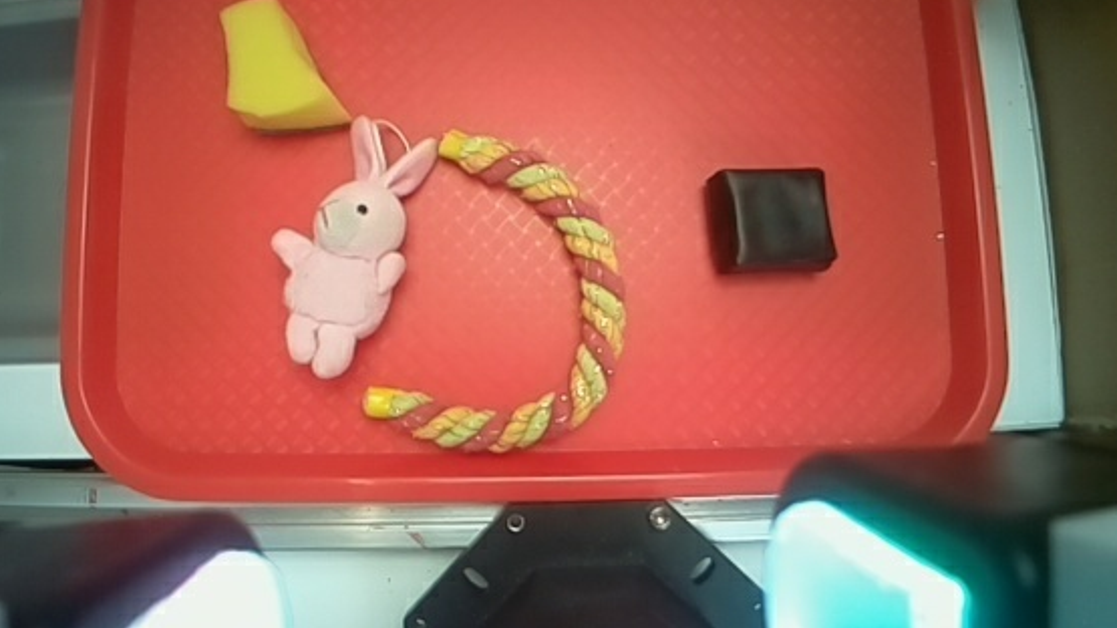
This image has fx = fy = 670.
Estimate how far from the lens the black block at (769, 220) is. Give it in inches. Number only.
10.7
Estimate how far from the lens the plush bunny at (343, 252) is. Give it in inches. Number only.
10.2
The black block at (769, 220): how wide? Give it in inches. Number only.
1.9
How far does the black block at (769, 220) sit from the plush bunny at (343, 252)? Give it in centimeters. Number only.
17.3
